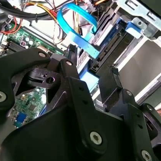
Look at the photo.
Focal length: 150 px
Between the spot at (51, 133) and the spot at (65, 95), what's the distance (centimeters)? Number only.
3.0
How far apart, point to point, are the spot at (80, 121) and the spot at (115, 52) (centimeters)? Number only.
13.0
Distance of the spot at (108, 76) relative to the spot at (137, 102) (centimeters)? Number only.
7.9
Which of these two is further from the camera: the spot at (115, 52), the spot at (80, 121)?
spot at (115, 52)
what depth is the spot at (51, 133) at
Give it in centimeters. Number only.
6.6
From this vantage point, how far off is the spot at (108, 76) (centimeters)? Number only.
14.5
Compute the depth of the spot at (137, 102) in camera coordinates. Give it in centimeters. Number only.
19.9
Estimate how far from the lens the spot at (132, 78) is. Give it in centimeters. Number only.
26.4
